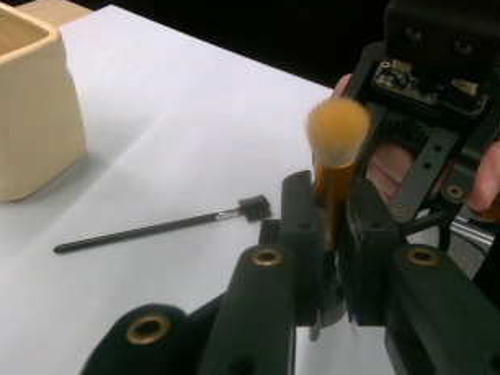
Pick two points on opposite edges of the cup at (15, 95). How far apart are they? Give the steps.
True size ≈ 12.9 cm
Edge pixels: (15, 10), (15, 198)
Size in the image = 198 - 10 = 188 px
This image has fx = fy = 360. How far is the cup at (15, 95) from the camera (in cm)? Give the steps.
Depth = focal length × true size / size in the image = 360 × 12.9 / 188 = 24.7 cm
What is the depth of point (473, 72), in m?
0.145
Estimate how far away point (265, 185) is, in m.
0.332
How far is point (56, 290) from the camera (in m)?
0.226
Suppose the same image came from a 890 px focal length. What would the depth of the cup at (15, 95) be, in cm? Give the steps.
Depth = focal length × true size / size in the image = 890 × 12.9 / 188 = 61.1 cm
